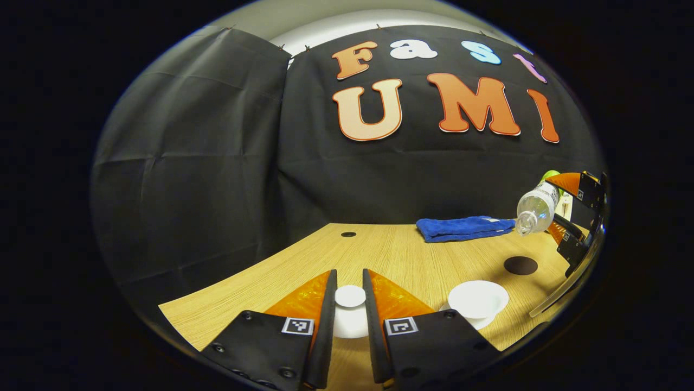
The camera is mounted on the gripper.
Judge whether the teacup lid at 349,312 lies more than 4.1 cm away from the camera. Write 1 for yes and 0 for no.
1
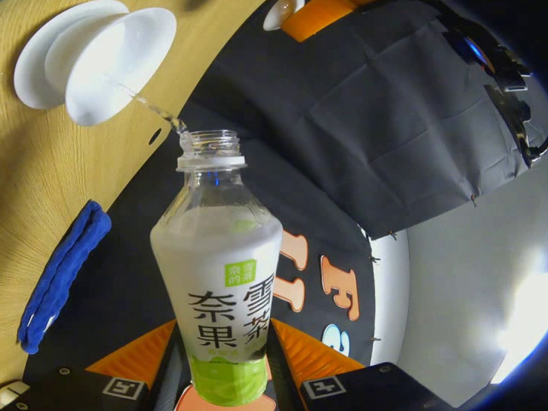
Judge whether the bottle at 220,269 lies more than 14 cm away from the camera. Write 1 for yes and 0 for no.
0
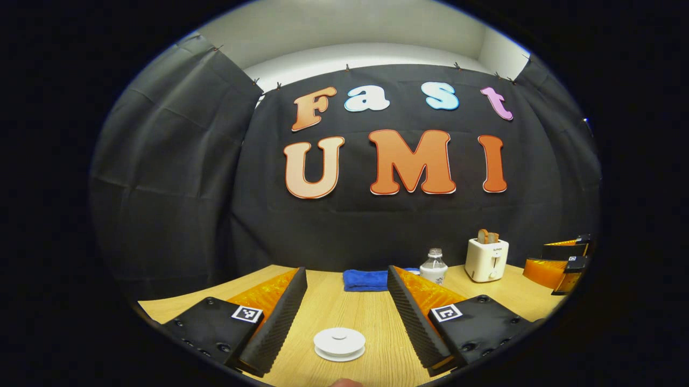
Judge whether the spot at pixel 296,164 lies more than 100 cm away from the camera. Write 1 for yes and 0 for no.
0
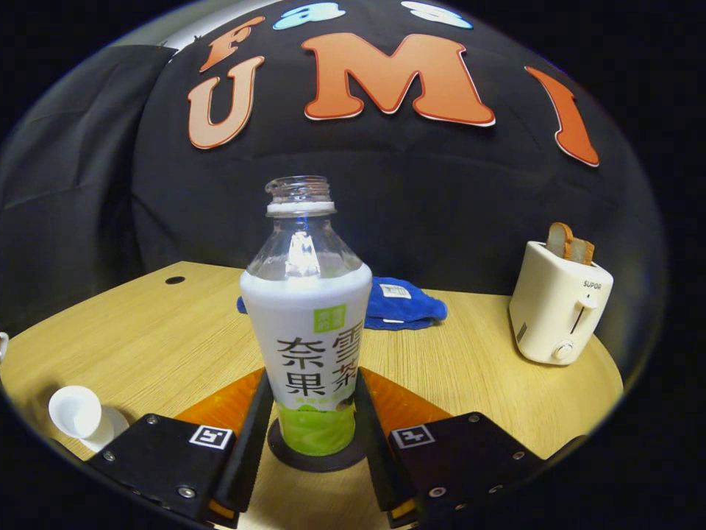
Judge whether the spot at pixel 337,159 lies more than 20 cm away from the camera. Write 1 for yes and 0 for no.
1
